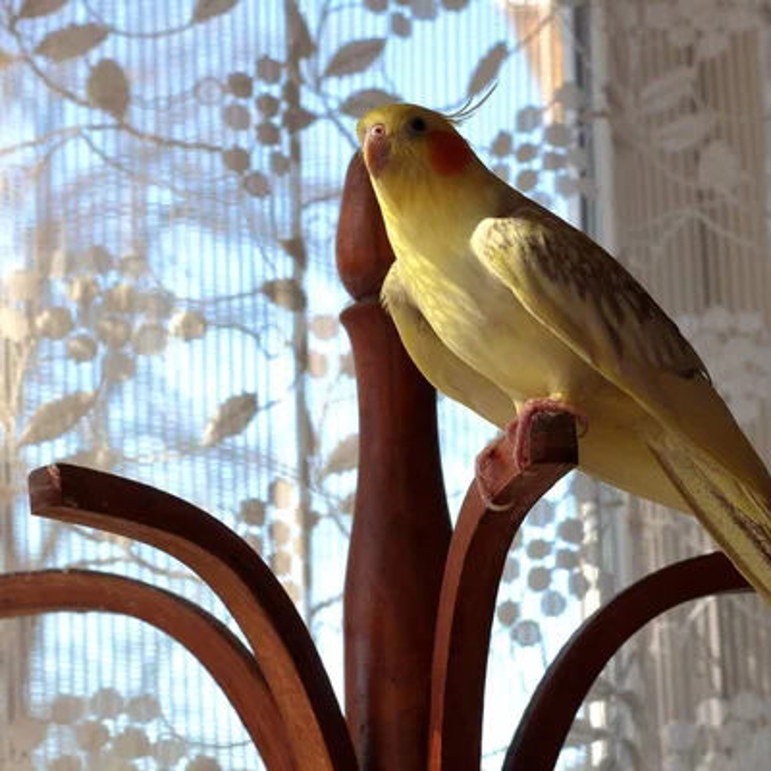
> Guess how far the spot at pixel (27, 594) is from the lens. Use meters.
0.692 meters
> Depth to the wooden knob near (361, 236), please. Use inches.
27.7 inches
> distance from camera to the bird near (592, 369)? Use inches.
26.0 inches
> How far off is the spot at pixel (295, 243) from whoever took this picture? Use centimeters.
89.1 centimeters
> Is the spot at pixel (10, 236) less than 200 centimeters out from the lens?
yes
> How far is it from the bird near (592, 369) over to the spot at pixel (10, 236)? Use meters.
0.333 meters
